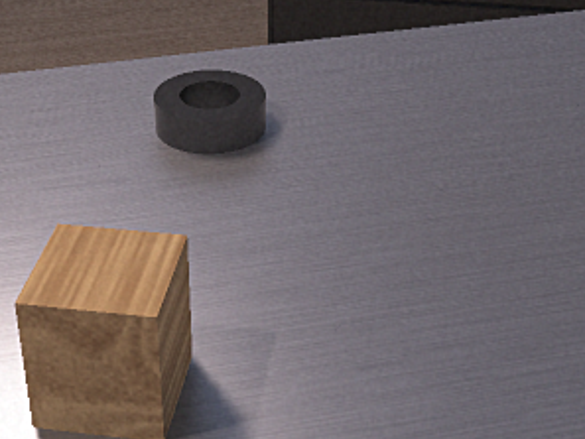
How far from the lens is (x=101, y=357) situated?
421 millimetres

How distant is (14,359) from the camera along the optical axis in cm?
47.8

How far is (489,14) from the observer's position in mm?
1857

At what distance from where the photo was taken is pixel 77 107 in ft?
2.162
